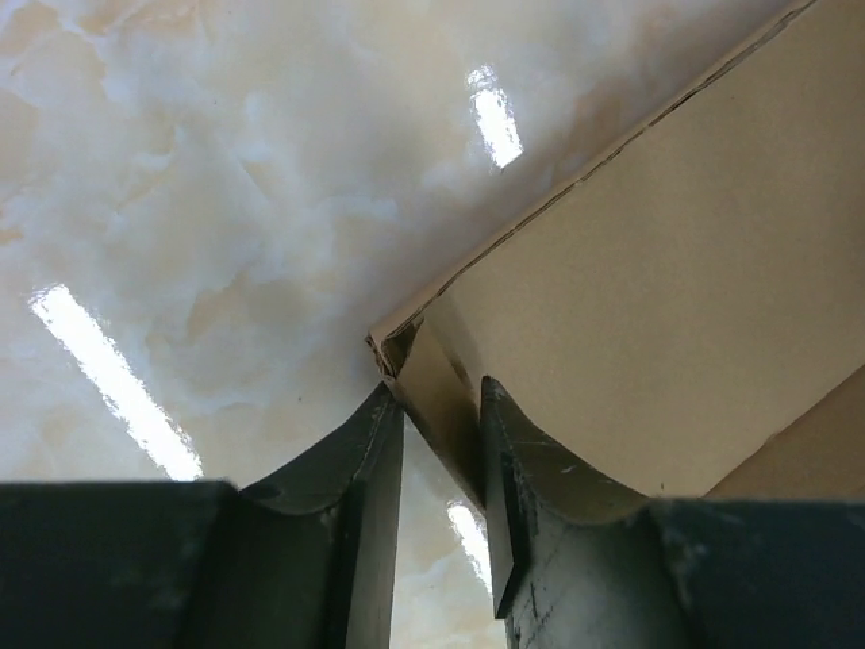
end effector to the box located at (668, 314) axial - 0.031 metres
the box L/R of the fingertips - Right
